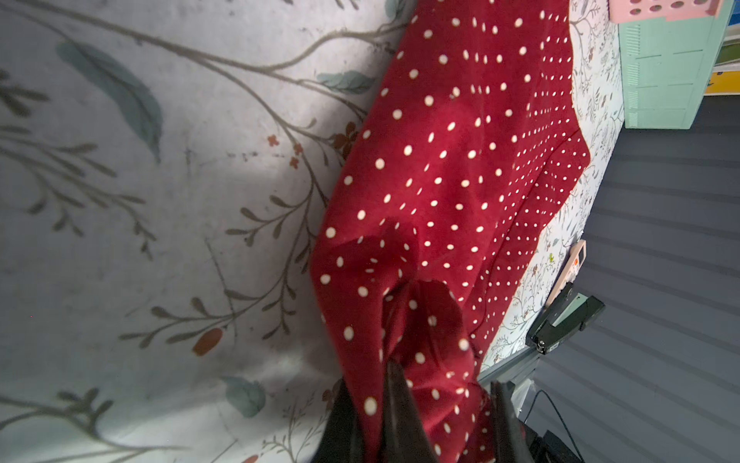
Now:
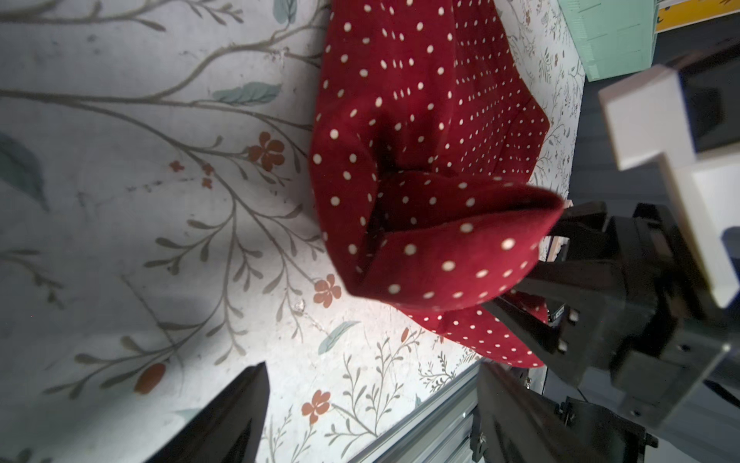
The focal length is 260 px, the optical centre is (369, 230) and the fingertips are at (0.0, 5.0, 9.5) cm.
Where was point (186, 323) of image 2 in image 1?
[248, 295]
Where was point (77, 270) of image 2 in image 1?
[171, 225]
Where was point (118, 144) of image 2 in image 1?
[230, 109]
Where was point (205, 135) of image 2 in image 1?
[302, 114]
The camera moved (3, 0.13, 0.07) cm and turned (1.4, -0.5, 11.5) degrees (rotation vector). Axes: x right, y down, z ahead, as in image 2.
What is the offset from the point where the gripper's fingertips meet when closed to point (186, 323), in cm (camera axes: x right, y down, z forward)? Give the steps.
Match in image 1: (248, 295)
Lens distortion: small
Corrected for the turn = (248, 295) rotated by (-1.4, 0.5, -11.5) degrees = (266, 324)
Shift in x = 266 − 186 = 80 px
Pixels from centre = 266 − 369 = -103 px
Depth = (focal length × move right − pixels from centre × move ahead) ÷ shift = (260 × 3 − (-103) × 0.07) ÷ 80 = (780 − (-7.21)) ÷ 80 = 787.21 ÷ 80 = 9.8 cm
Right of the camera ≈ -6.9 cm
Down from the camera ≈ 3.3 cm
From the fingertips = (right, down, depth) − fingertips = (-6.9, 3.3, 9.8) − (0.0, 5.0, 9.5) = (-6.9, -1.7, 0.3) cm
If I closed now, would that point be between the fingertips? no
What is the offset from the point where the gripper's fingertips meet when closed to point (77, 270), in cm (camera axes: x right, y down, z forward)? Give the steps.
Match in image 1: (171, 225)
Lens distortion: small
Corrected for the turn = (171, 225) rotated by (-1.4, 0.5, -11.5) degrees = (178, 270)
Shift in x = 178 − 77 = 101 px
Pixels from centre = 178 − 369 = -191 px
Depth = (focal length × move right − pixels from centre × move ahead) ÷ shift = (260 × 3 − (-191) × 0.07) ÷ 101 = (780 − (-13.37)) ÷ 101 = 793.37 ÷ 101 = 7.9 cm
Right of the camera = (x − centre x) × depth ÷ focal length = (77 − 369) × 7.9 ÷ 260 = -8.9 cm
Down from the camera = (y − centre y) × depth ÷ focal length = (270 − 230) × 7.9 ÷ 260 = 1.2 cm
From the fingertips = (right, down, depth) − fingertips = (-8.9, 1.2, 7.9) − (0.0, 5.0, 9.5) = (-8.9, -3.8, -1.6) cm
If I closed now, would that point be between the fingertips? no
